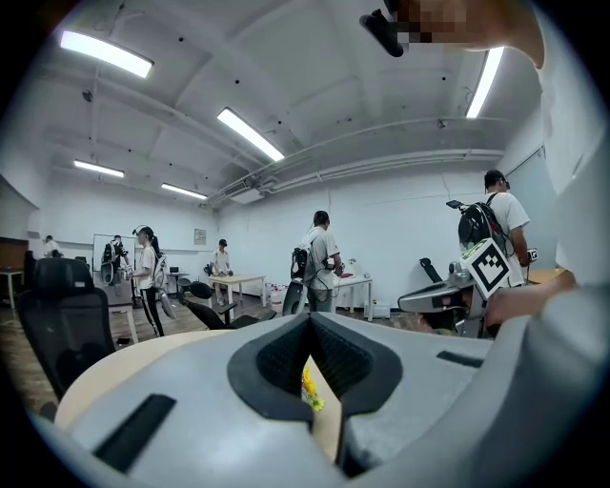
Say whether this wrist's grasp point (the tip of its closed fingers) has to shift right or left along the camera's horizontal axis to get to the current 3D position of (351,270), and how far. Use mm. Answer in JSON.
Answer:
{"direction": "right", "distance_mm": 926}

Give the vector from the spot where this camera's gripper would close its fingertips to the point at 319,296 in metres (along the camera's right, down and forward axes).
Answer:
(0.137, 0.532, 1.352)

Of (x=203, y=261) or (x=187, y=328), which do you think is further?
(x=203, y=261)

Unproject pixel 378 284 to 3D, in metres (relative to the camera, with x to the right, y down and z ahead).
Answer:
(1.453, 0.861, 2.646)

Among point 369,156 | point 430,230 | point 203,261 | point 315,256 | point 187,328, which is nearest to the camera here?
point 315,256

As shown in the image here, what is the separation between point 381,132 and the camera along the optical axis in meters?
2.358

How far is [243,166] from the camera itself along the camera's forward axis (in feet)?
10.276

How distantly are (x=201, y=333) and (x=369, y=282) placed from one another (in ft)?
7.640

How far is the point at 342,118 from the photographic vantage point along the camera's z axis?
2.399 meters

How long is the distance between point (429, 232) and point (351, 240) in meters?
1.588

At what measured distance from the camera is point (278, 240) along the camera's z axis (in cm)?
385.2

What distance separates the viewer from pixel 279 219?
3.909 meters

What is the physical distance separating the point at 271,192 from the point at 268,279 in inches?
93.95

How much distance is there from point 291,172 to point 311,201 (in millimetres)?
983

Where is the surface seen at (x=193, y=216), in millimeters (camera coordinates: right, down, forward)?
(-4071, -891, 4399)

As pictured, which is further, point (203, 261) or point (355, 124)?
point (203, 261)

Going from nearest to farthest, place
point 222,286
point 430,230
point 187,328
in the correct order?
point 187,328
point 430,230
point 222,286

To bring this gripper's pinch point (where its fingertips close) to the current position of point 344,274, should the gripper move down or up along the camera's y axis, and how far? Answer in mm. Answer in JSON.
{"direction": "down", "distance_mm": 593}

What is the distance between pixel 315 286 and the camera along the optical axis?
1.471 metres

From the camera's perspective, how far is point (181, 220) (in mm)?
4024

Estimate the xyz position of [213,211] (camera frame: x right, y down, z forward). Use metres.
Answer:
(-3.717, -1.218, 5.139)

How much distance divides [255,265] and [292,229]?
5.292ft

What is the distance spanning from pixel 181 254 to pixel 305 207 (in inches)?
173.08

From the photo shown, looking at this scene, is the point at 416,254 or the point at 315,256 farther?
the point at 416,254

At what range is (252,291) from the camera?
4.199 meters

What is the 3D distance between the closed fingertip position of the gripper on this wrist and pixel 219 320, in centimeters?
105.2

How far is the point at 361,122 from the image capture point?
2.451 m
